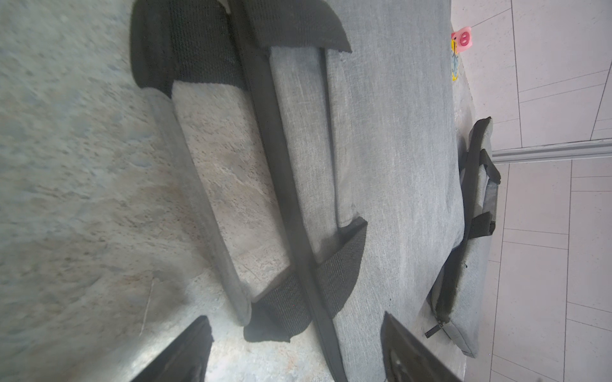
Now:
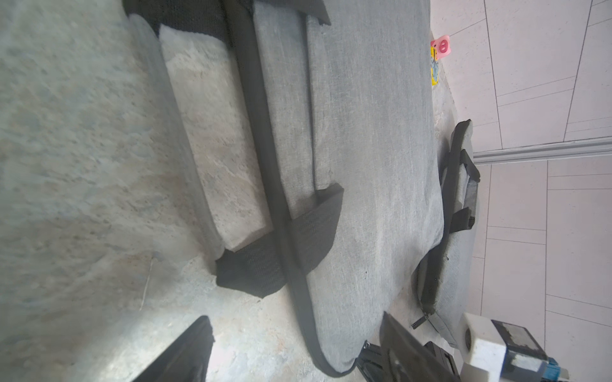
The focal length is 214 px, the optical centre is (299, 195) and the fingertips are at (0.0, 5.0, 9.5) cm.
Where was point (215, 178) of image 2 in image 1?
[222, 187]
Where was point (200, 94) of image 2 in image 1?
[205, 95]
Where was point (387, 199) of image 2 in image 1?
[409, 219]
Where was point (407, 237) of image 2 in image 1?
[429, 251]
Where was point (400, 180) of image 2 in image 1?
[423, 196]
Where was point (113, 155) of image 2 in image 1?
[109, 166]
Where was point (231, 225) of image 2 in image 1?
[239, 238]
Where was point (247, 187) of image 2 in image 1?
[257, 196]
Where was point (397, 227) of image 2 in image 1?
[420, 244]
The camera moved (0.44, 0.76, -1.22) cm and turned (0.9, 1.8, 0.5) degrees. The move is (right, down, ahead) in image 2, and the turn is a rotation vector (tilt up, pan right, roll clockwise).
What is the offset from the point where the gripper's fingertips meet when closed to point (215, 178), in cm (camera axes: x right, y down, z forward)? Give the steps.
Same point in image 1: (222, 187)
Lens distortion: small
Corrected for the turn = (222, 187) rotated by (-0.9, -1.8, -0.5) degrees = (214, 191)
Shift in y = 191 − 178 = 13 px
Pixels from centre = 191 − 195 = -4 px
Depth = (focal length × move down − pixels from centre × move ahead) / shift = (214 × 0.76 − (-4) × (-1.22)) / 13 = (162.64 − 4.88) / 13 = 157.76 / 13 = 12.1 cm
Right of the camera = (x − centre x) × depth / focal length = (215 − 299) × 12.1 / 214 = -4.7 cm
Down from the camera = (y − centre y) × depth / focal length = (178 − 195) × 12.1 / 214 = -1.0 cm
From the fingertips = (right, down, depth) − fingertips = (-4.7, -1.0, 12.1) − (0.0, 5.0, 9.5) = (-4.7, -6.0, 2.6) cm
If I closed now, would that point be between the fingertips? no
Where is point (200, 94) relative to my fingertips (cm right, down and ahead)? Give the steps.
Same point in image 1: (205, 95)
Lens distortion: small
Corrected for the turn = (205, 95) rotated by (-0.9, -1.8, -0.5) degrees = (197, 99)
Shift in y = 99 − 94 = 5 px, too small to triangulate
Estimated depth ≈ 10.7 cm
Right of the camera ≈ -5.0 cm
Down from the camera ≈ -4.8 cm
From the fingertips = (right, down, depth) − fingertips = (-5.0, -4.8, 10.7) − (0.0, 5.0, 9.5) = (-5.0, -9.8, 1.2) cm
If I closed now, would that point be between the fingertips? no
